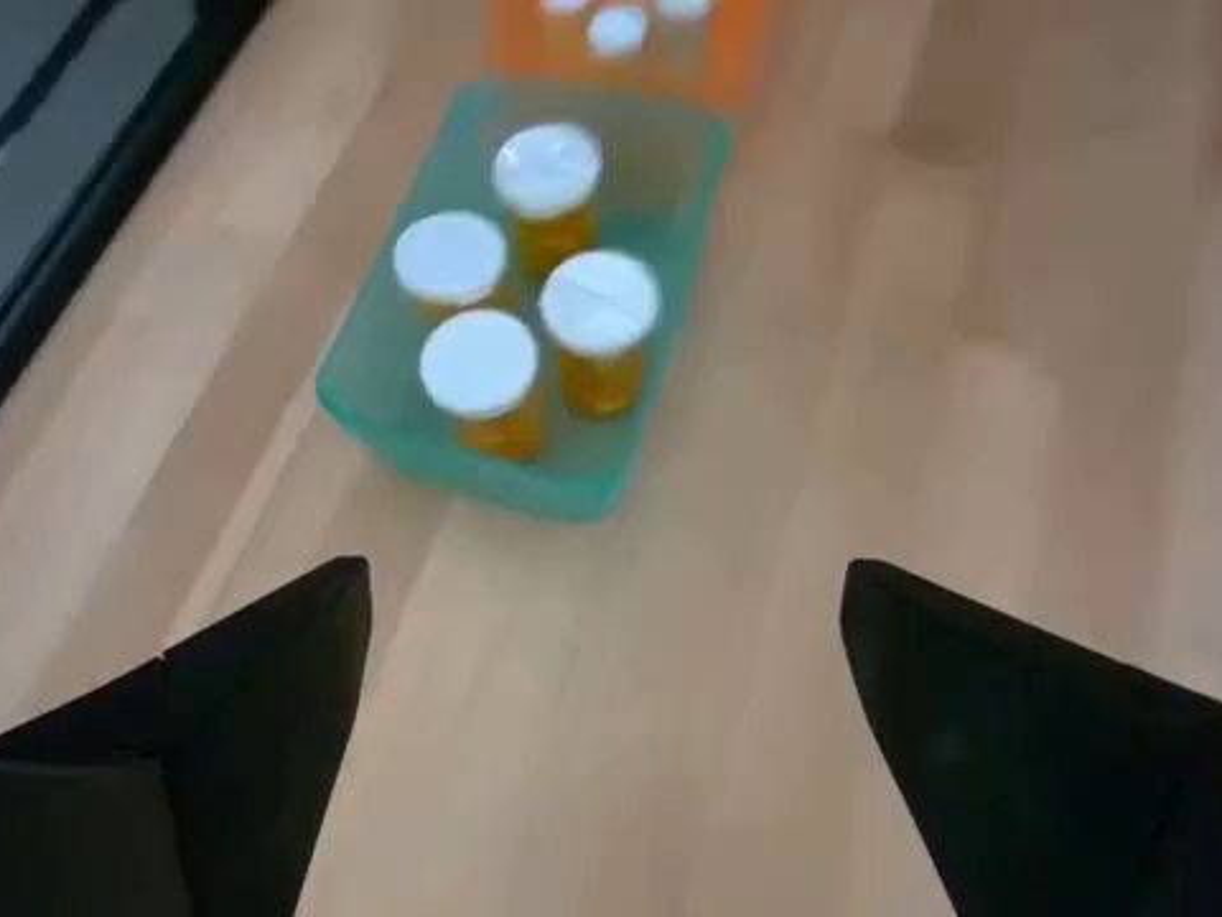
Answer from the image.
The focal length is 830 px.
Is the white round bottle cap located at (482, 355) over 7.1 cm across? Return a boolean. -> false
To get the white round bottle cap located at (482, 355) onto the orange bin located at (533, 52), is the required image direction down or up? -> up
